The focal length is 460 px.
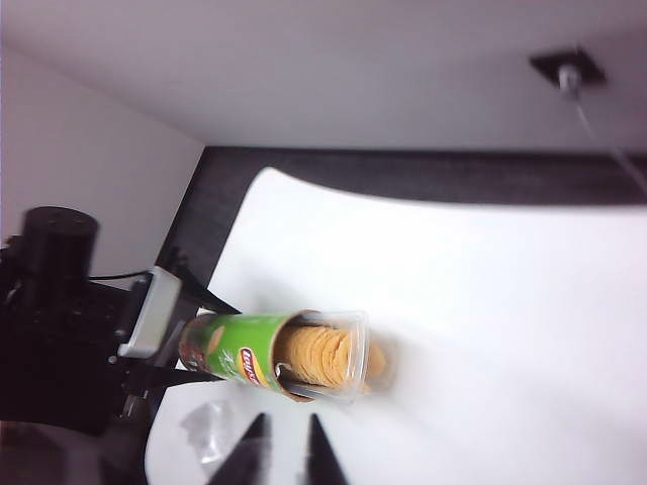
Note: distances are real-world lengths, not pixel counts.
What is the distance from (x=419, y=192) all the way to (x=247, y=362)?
118.5 cm

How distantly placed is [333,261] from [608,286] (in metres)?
0.258

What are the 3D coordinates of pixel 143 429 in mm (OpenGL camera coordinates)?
(-1069, -1085, -2652)

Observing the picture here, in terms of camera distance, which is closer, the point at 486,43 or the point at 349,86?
the point at 486,43

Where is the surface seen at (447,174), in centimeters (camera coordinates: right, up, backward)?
(35.9, 20.3, -140.0)

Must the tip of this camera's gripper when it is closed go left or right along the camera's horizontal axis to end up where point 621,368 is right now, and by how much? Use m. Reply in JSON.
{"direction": "right", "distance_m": 0.146}

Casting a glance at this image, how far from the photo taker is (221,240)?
2561mm

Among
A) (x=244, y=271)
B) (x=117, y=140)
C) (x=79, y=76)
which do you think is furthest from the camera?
(x=117, y=140)

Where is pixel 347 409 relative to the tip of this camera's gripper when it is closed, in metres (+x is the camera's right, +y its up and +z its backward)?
(0.023, -0.094, -0.262)

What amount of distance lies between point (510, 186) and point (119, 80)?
1935 mm

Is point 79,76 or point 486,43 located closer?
point 486,43

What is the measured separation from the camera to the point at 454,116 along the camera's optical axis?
1.104m

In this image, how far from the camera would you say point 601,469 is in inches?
8.17

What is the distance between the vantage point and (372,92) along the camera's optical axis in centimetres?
115.6

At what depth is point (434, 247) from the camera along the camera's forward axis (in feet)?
1.142

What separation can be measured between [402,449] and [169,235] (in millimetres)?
3184

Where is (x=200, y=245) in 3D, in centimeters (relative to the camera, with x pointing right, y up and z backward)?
(-78.2, -2.4, -279.5)

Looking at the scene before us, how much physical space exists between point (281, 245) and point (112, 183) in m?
2.690

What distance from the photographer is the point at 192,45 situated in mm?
1356

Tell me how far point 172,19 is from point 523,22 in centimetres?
91.8

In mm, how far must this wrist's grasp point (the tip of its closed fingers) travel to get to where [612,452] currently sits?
185

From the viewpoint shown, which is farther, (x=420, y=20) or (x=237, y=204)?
(x=237, y=204)

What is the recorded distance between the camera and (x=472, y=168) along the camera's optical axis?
1.323 metres

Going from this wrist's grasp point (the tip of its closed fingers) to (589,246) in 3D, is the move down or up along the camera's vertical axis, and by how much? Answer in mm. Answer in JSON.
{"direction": "up", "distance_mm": 34}

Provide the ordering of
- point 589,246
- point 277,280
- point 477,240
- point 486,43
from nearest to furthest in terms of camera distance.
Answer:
point 589,246 → point 477,240 → point 277,280 → point 486,43

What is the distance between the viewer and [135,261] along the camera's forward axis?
3.059 m

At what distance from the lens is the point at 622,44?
0.614 meters
